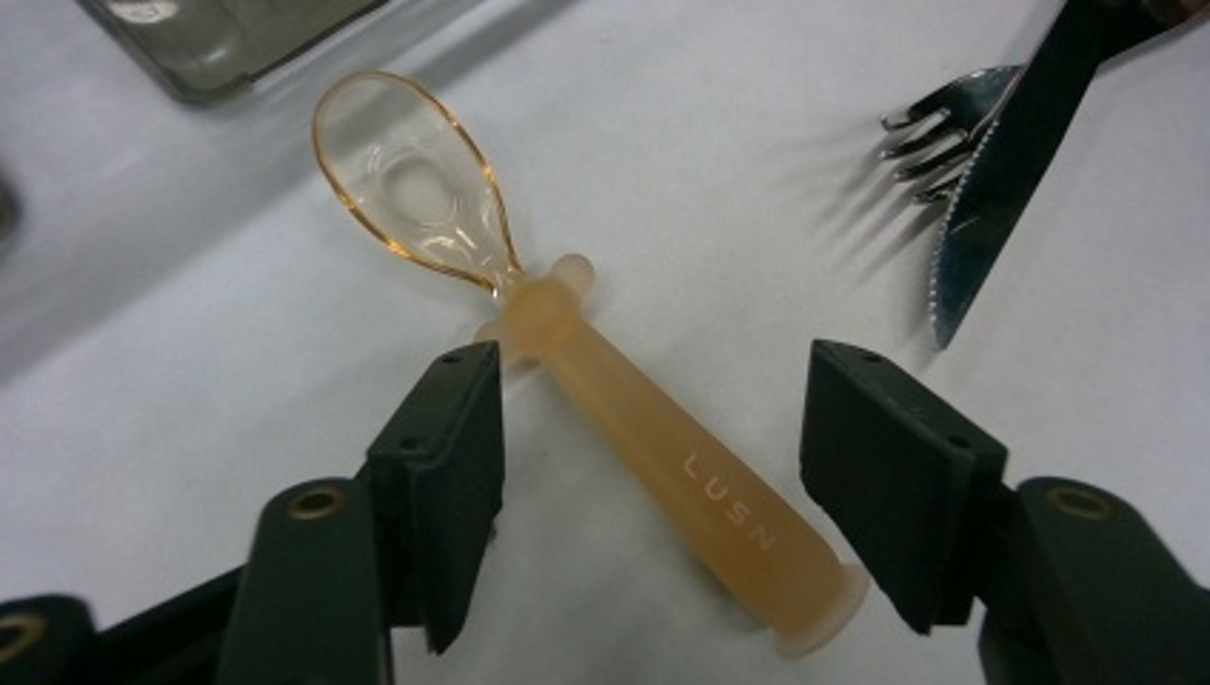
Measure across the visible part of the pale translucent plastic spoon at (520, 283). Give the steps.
Actual span ≈ 14.5 cm
Edges: (329, 90), (848, 616)
Span in pixels = √((848 − 329)² + (616 − 90)²) = 739 px
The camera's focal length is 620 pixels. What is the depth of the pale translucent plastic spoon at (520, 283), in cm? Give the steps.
Depth = focal length × actual span / span in pixels = 620 × 14.5 / 739 = 12.2 cm
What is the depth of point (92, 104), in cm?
12.6
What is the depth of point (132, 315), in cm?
11.6
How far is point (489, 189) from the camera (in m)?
0.129
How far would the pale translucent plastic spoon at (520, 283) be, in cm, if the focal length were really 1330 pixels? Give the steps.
Depth = focal length × actual span / span in pixels = 1330 × 14.5 / 739 = 26.1 cm
